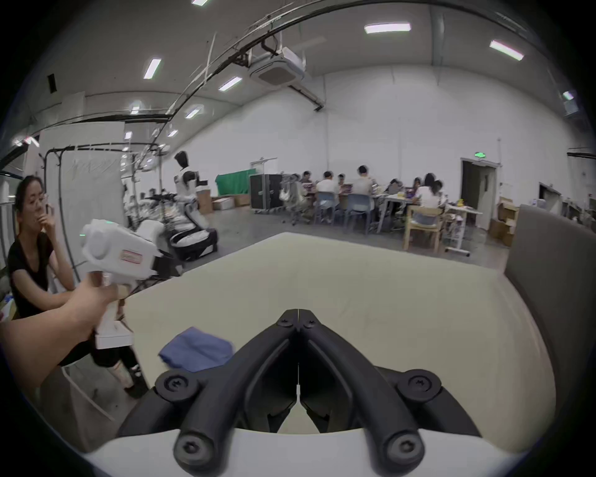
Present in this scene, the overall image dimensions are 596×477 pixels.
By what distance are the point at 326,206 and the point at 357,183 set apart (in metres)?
0.843

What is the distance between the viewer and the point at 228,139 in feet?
27.386

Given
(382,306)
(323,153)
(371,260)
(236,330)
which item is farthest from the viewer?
(323,153)

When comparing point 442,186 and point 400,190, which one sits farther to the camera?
point 400,190

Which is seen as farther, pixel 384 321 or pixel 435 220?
pixel 435 220

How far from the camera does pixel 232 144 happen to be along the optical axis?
8.308m

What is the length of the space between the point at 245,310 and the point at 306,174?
16.396ft

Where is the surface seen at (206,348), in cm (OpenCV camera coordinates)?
(-28.3, 34.1, 43.3)

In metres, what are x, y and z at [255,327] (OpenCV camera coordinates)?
(-0.151, 0.312, 0.566)

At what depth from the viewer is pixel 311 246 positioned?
1.352 m

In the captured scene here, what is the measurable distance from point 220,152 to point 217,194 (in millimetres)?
2622

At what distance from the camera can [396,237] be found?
3126 mm

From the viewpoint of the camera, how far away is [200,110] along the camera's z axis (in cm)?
636.9

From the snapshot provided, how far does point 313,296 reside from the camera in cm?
74.3

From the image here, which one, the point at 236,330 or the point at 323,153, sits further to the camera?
the point at 323,153

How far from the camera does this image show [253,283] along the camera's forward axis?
85.5cm

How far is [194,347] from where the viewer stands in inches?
16.66

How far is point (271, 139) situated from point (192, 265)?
6.794 meters

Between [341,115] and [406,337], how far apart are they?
6705 mm

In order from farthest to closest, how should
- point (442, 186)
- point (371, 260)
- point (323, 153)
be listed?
point (323, 153)
point (442, 186)
point (371, 260)

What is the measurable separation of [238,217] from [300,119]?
458.5 centimetres

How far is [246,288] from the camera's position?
2.635 ft

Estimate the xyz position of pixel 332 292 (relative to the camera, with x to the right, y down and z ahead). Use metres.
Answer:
(0.158, 0.239, 0.765)
